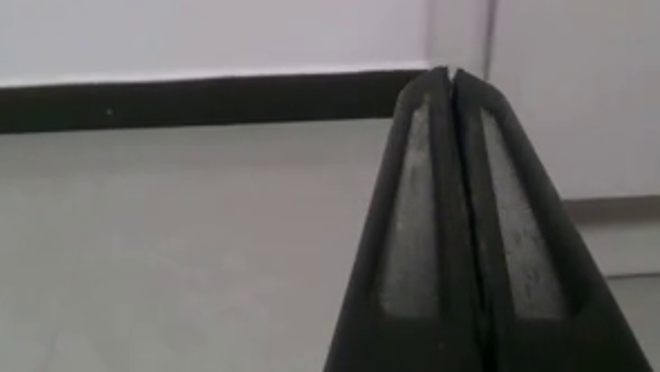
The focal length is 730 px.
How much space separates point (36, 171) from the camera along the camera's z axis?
29.56 inches

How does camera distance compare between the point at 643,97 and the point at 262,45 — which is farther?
the point at 262,45

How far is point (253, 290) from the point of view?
2.177ft

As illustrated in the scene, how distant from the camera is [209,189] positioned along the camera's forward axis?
28.68 inches

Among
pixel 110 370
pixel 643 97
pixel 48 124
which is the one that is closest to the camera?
pixel 643 97

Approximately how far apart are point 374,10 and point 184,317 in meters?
0.330

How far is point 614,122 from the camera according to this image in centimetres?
50.3

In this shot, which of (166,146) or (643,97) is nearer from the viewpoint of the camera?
(643,97)

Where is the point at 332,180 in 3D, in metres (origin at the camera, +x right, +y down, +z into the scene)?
(0.001, -0.006, 0.729)

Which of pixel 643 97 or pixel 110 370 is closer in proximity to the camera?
pixel 643 97

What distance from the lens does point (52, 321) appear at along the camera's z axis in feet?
2.149

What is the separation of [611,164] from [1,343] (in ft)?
1.714

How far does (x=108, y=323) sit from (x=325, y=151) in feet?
0.850

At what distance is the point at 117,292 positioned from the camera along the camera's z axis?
2.195 feet

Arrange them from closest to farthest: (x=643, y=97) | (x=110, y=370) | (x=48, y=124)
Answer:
1. (x=643, y=97)
2. (x=110, y=370)
3. (x=48, y=124)

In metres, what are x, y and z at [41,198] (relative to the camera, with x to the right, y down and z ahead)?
(-0.280, 0.011, 0.731)

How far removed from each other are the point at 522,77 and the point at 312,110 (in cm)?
33.1

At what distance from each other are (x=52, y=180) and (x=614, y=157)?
531mm

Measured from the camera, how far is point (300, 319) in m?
0.645

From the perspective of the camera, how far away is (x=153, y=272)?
0.679 meters

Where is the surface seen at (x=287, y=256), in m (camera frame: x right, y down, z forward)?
(-0.040, 0.064, 0.682)

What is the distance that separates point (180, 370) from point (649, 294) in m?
0.415

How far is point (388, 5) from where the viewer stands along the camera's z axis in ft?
2.256
